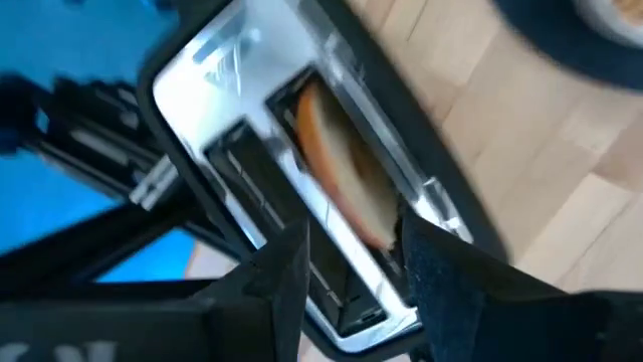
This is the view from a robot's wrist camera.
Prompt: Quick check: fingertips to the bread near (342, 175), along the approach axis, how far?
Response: 6.5 cm

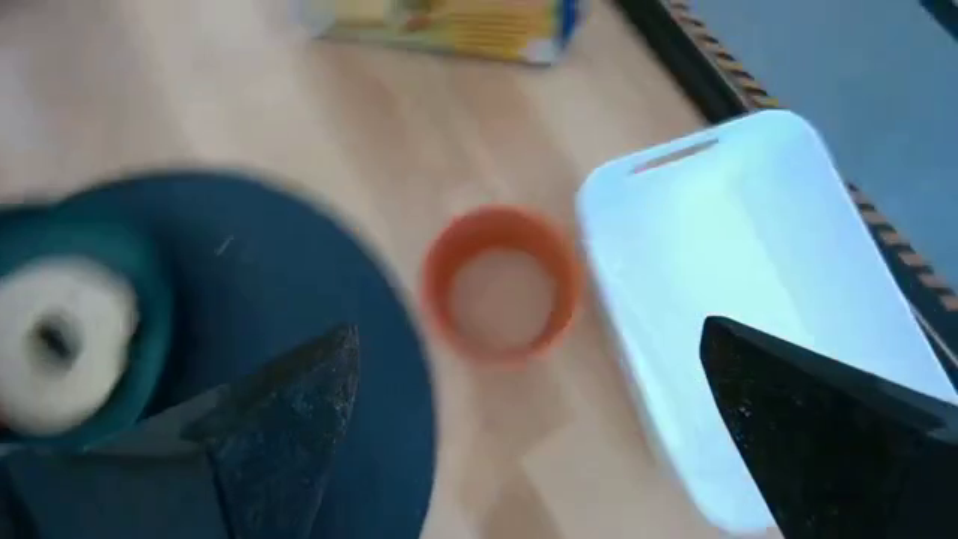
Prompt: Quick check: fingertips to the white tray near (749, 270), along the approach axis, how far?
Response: 21.8 cm

